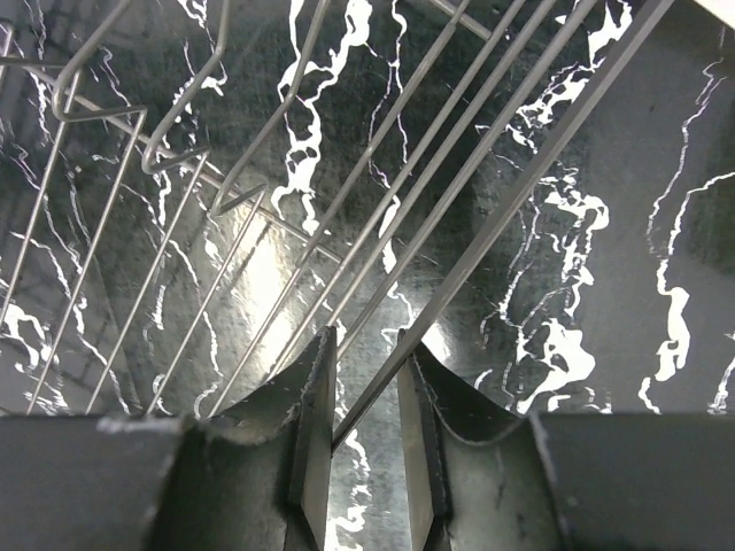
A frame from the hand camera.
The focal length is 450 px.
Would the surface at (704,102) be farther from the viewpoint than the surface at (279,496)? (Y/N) Y
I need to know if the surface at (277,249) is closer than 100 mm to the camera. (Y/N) N
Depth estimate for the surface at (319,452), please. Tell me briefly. Roughly 98 mm from the viewpoint.
